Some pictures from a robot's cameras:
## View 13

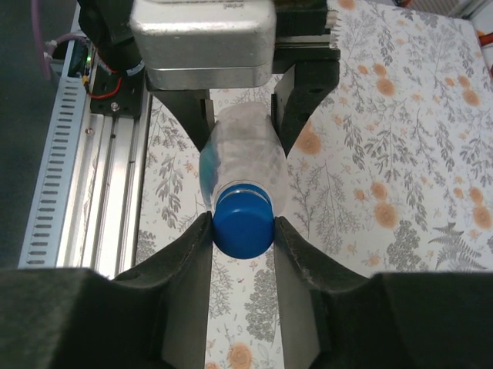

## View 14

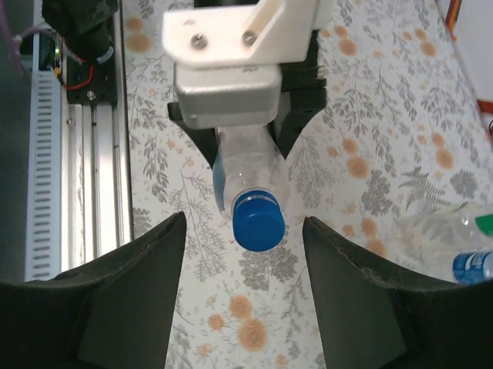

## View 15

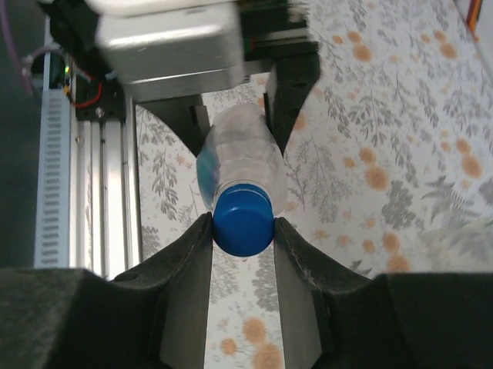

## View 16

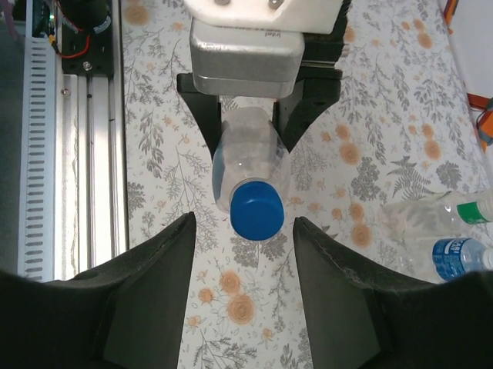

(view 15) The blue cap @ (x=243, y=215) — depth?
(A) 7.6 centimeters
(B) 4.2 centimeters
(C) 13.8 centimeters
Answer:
C
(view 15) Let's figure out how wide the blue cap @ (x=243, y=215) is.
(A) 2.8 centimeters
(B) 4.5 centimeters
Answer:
A
